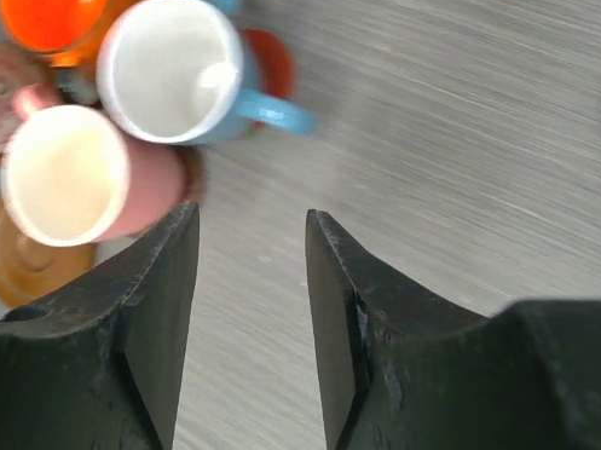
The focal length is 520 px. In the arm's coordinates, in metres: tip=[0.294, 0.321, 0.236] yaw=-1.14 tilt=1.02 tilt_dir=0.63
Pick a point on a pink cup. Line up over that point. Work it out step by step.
Pink cup: pixel (93, 183)
Where the gripper would land: (350, 217)
Error right in the image ≈ -0.145 m
Error up in the image ≈ 0.019 m
Image right, in the arm's axes = (cos(yaw), sin(yaw)) = (cos(-1.14), sin(-1.14)) = (0.418, -0.909)
Image up, in the arm's axes = (-sin(yaw), cos(yaw)) = (0.909, 0.418)
Move = error right × image right + error up × image up = -0.145 × (0.418, -0.909) + 0.019 × (0.909, 0.418) = (-0.043, 0.140) m
New position = tip + move = (0.294, 0.321) + (-0.043, 0.140) = (0.251, 0.461) m
Distance to move = √((-0.043)² + 0.140²) = 0.146 m
Lined up already (within 0.02 m)? 0.146 ≥ 0.02, so no
